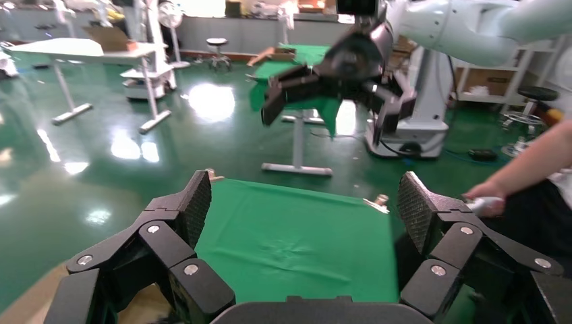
Input: What's the range from the camera to pixel x=137, y=77?
A. 113.5 cm
B. 53.2 cm
C. 516.9 cm
D. 242.2 cm
Output: C
Input: What's the range from the camera to pixel x=370, y=223?
A. 94.9 cm
B. 65.7 cm
Output: A
Input: What's the range from the camera to pixel x=112, y=57?
A. 704.2 cm
B. 329.9 cm
Output: B
